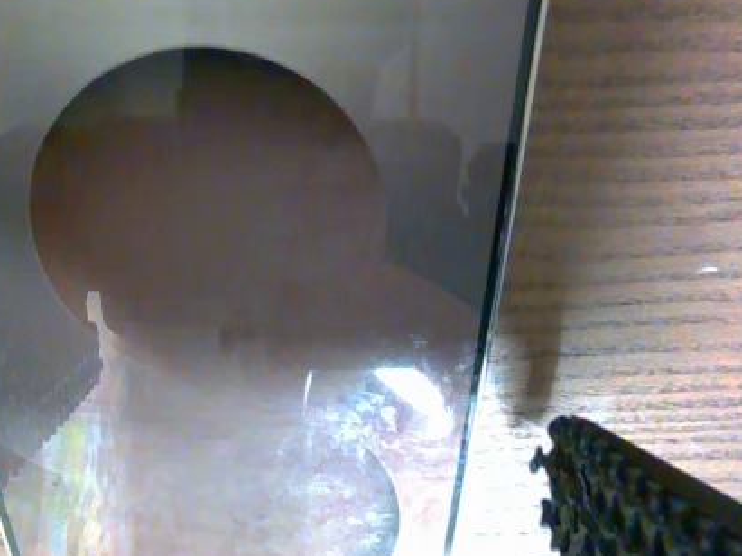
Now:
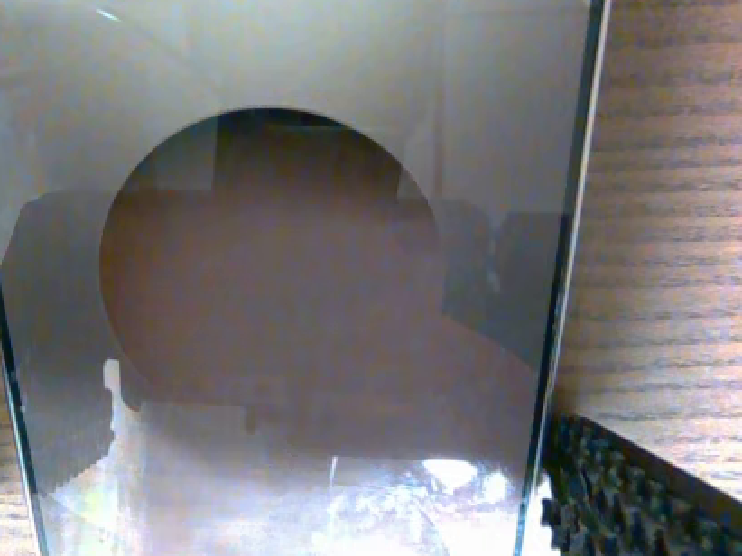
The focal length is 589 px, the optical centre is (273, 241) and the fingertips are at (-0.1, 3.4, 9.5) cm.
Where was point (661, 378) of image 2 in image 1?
[603, 316]
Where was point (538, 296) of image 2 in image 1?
[480, 241]
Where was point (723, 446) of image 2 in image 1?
[657, 378]
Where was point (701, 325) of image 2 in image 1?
[643, 265]
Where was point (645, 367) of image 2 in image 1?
[588, 306]
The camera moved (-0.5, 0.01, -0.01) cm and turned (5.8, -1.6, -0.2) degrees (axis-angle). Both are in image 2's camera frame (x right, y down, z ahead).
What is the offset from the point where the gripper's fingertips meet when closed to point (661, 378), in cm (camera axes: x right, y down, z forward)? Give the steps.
Same point in image 1: (603, 316)
Lens distortion: small
Without the rotation = (603, 316) rotated by (-5.8, 1.6, 0.2) degrees = (631, 381)
Parallax in x = 631 − 661 = -30 px
Pixels from centre = 631 − 273 = 358 px
Depth = (focal length × move right − pixels from centre × move ahead) / parallax = (589 × (-0.5) − 358 × (-0.01)) / (-30) = (-294.5 − (-3.58)) / (-30) = -290.92 / (-30) = 9.7 cm
Right of the camera = (x − centre x) × depth / focal length = (661 − 273) × 9.7 / 589 = 6.4 cm
Down from the camera = (y − centre y) × depth / focal length = (378 − 241) × 9.7 / 589 = 2.3 cm
Offset = (right, down, depth) − fingertips = (6.4, 2.3, 9.7) − (-0.1, 3.4, 9.5) = (6.5, -1.1, 0.2) cm
Would closing now pinch that exact spot? no
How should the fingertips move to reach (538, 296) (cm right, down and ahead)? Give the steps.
Same point in image 1: (480, 241)
Lens distortion: small
Without the rotation = (480, 241) rotated by (-5.8, 1.6, 0.2) degrees = (500, 302)
Parallax in x = 500 − 538 = -38 px
Pixels from centre = 500 − 273 = 227 px
Depth = (focal length × move right − pixels from centre × move ahead) / parallax = (589 × (-0.5) − 227 × (-0.01)) / (-38) = (-294.5 − (-2.27)) / (-38) = -292.23 / (-38) = 7.7 cm
Right of the camera = (x − centre x) × depth / focal length = (538 − 273) × 7.7 / 589 = 3.5 cm
Down from the camera = (y − centre y) × depth / focal length = (296 − 241) × 7.7 / 589 = 0.7 cm
Offset = (right, down, depth) − fingertips = (3.5, 0.7, 7.7) − (-0.1, 3.4, 9.5) = (3.6, -2.7, -1.8) cm
Would closing now pinch that exact spot? no
